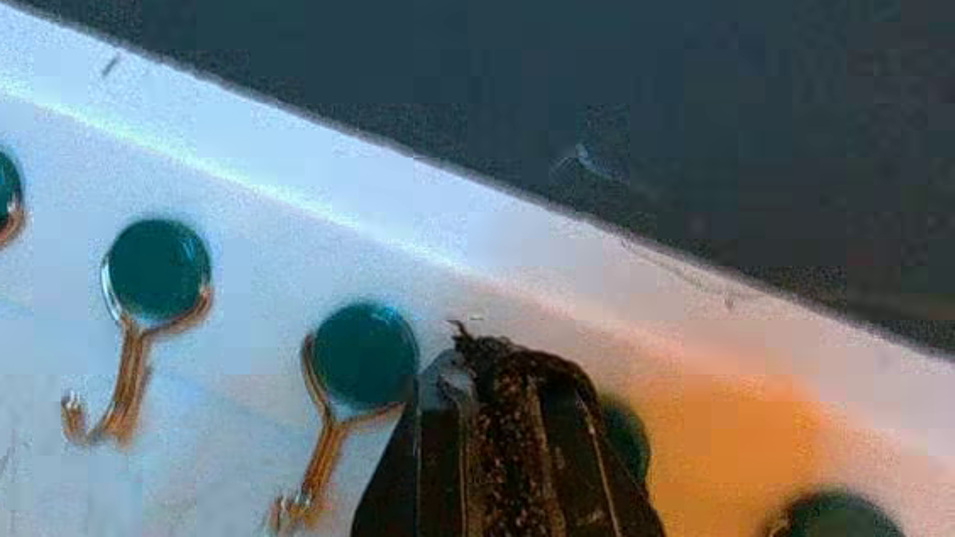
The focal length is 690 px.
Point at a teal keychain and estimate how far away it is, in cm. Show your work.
Pixel: (154, 268)
Endpoints: (111, 437), (174, 223)
Span in the image = √((174 - 111)² + (437 - 223)²) = 223 px
Physical span ≈ 4.5 cm
Depth = focal length × physical span / span in the image = 690 × 4.5 / 223 = 13.9 cm
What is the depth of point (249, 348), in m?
0.129
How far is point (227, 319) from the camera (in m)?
0.129
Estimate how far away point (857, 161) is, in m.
0.113
